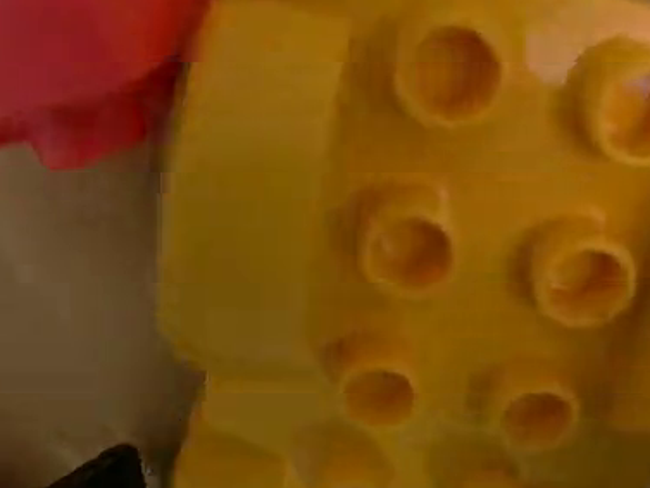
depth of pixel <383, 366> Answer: 0.064 m
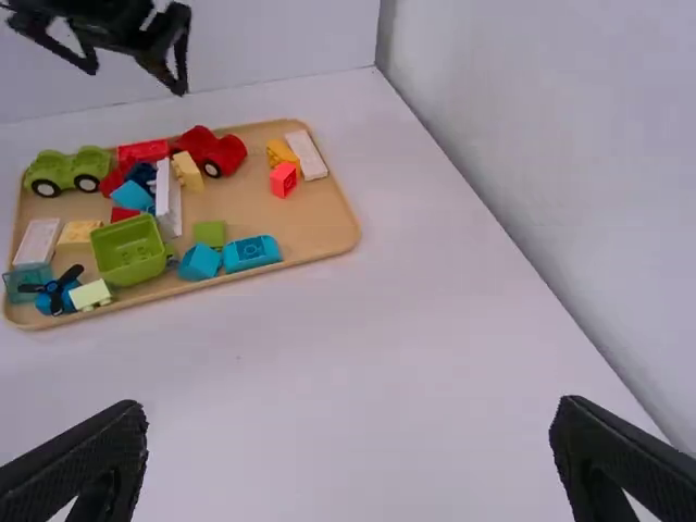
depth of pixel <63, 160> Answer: 0.536 m
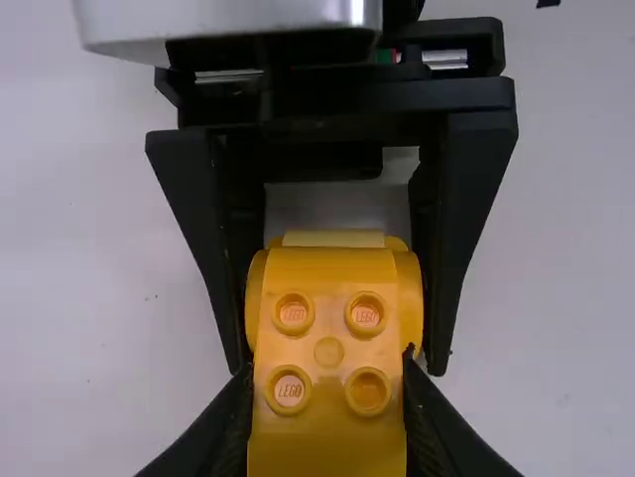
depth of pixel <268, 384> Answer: 0.082 m
